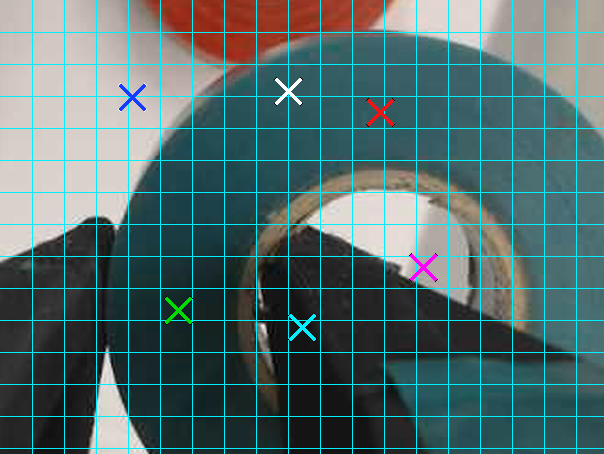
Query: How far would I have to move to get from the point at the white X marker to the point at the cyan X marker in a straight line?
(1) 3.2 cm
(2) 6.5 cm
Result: (1) 3.2 cm
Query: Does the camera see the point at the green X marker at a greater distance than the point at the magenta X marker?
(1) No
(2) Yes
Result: (1) No
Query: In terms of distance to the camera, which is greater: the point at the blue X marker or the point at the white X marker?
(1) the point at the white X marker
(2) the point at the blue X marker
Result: (2) the point at the blue X marker
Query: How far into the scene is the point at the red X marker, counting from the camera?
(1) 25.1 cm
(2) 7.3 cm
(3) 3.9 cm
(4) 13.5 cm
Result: (4) 13.5 cm
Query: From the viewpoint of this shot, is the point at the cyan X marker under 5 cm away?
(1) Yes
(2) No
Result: (2) No
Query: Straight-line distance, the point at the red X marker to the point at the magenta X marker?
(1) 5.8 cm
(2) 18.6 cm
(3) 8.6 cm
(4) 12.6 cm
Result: (2) 18.6 cm
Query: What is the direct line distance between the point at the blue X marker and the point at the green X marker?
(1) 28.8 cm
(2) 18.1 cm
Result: (2) 18.1 cm
